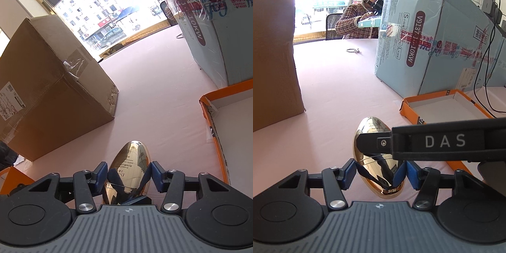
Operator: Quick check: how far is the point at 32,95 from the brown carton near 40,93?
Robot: Going straight from the point at 32,95 to the brown carton near 40,93 covers 2.5 centimeters.
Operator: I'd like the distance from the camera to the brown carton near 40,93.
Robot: The depth at the brown carton near 40,93 is 26.3 centimeters.
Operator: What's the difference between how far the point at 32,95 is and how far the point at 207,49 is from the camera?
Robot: The depth of the point at 32,95 exceeds that of the point at 207,49 by 11.1 centimeters.
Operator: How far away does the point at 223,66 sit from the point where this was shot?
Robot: The depth at the point at 223,66 is 14.0 centimeters.
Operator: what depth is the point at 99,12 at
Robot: The distance from the camera to the point at 99,12 is 268.2 centimeters.
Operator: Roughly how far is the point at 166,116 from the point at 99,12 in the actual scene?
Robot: The real-world distance between the point at 166,116 and the point at 99,12 is approximately 375.7 centimeters.
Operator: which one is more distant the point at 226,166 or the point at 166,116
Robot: Of the pair the point at 226,166 and the point at 166,116, the one farther out is the point at 166,116.
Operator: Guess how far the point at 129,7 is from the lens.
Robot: Relative to the camera, the point at 129,7 sits at a depth of 259.1 centimeters.
